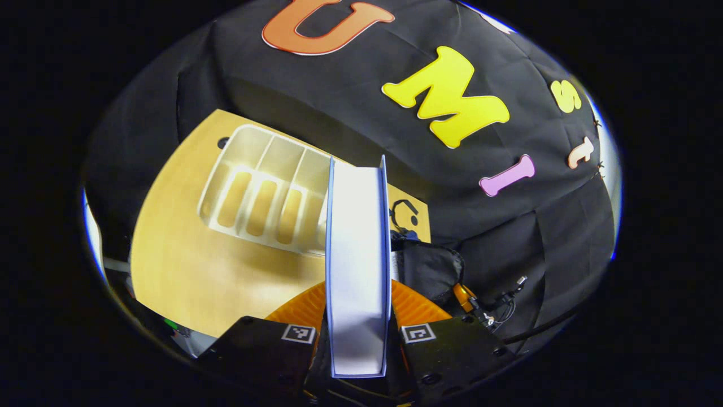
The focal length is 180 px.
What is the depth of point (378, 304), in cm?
9.5
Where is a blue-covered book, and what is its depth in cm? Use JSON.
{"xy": [357, 248], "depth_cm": 10.8}
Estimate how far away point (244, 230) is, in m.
0.38
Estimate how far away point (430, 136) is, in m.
0.50
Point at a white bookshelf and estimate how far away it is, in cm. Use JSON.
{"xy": [266, 189], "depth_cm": 44.9}
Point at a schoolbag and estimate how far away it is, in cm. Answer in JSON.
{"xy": [430, 262], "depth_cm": 51.8}
